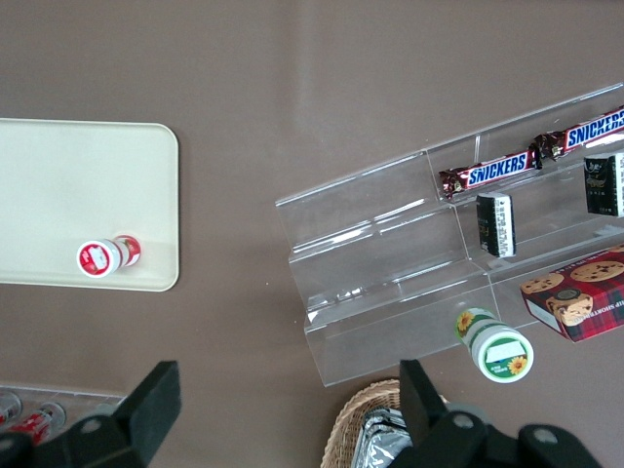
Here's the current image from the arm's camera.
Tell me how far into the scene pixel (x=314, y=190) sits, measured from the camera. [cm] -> 58.2 centimeters
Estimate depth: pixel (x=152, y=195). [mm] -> 599 millimeters
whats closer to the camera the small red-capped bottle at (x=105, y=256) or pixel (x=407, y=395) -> pixel (x=407, y=395)
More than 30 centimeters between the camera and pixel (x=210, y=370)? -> yes
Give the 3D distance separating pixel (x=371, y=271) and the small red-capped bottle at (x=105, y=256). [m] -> 0.376 meters
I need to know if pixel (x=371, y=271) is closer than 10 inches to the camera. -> no
